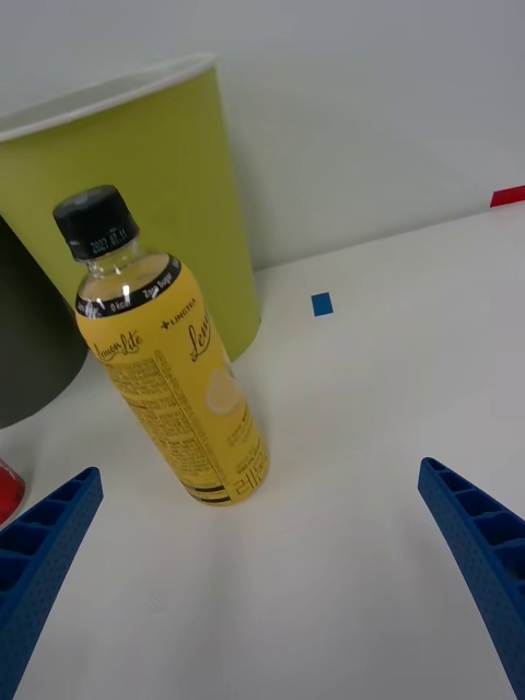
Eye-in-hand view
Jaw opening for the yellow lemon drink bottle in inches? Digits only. 2.3
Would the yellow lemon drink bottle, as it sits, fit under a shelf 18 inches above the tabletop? Yes.
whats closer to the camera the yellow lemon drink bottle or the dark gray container yellow lemon drink bottle
